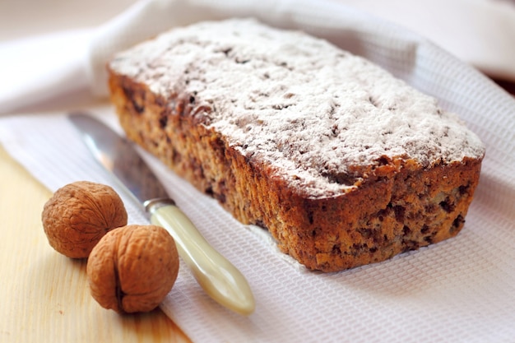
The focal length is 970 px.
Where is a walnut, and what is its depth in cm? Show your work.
Pixel: (132, 268)
Edge pixels: (94, 298), (172, 238)
Span in pixels = sqrt((172 - 94)^2 + (298 - 238)^2) = 98 px
Actual span ≈ 4.1 cm
Depth = focal length * actual span / span in pixels = 970 * 4.1 / 98 = 40.6 cm
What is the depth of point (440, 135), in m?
0.45
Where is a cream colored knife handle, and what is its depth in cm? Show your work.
Pixel: (204, 259)
Edge pixels: (154, 201), (250, 312)
Span in pixels = sqrt((250 - 154)^2 + (312 - 201)^2) = 147 px
Actual span ≈ 6.4 cm
Depth = focal length * actual span / span in pixels = 970 * 6.4 / 147 = 42.2 cm
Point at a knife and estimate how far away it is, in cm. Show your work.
Pixel: (165, 214)
Edge pixels: (78, 112), (251, 312)
Span in pixels = sqrt((251 - 78)^2 + (312 - 112)^2) = 264 px
Actual span ≈ 12.7 cm
Depth = focal length * actual span / span in pixels = 970 * 12.7 / 264 = 46.7 cm
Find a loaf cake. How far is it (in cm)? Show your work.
Pixel: (299, 141)
Edge pixels: (111, 62), (466, 210)
Span in pixels = sqrt((466 - 111)^2 + (210 - 62)^2) = 385 px
Actual span ≈ 18.2 cm
Depth = focal length * actual span / span in pixels = 970 * 18.2 / 385 = 45.9 cm
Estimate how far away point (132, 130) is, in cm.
57.1
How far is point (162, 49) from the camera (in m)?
0.55
